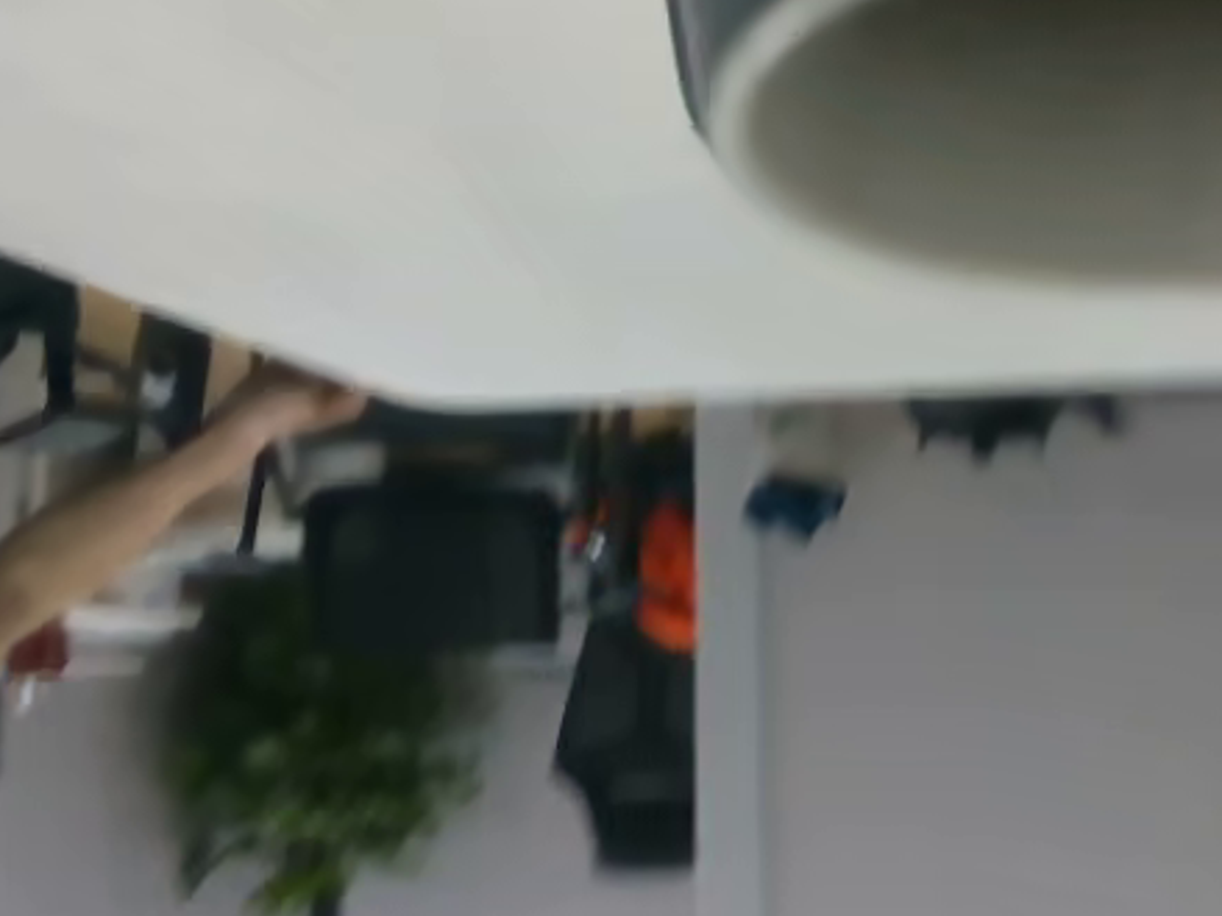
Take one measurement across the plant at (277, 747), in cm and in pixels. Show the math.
True size ≈ 68.4 cm
Edges: (161, 684), (435, 834)
Size in the image = √((435 - 161)² + (834 - 684)²) = 312 px
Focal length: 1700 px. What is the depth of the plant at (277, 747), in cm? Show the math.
Depth = focal length × true size / size in the image = 1700 × 68.4 / 312 = 372.7 cm
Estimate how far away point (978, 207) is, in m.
0.13
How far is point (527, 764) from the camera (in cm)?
378.4
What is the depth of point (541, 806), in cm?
376.2
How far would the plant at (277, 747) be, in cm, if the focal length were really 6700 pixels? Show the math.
Depth = focal length × true size / size in the image = 6700 × 68.4 / 312 = 1468.8 cm
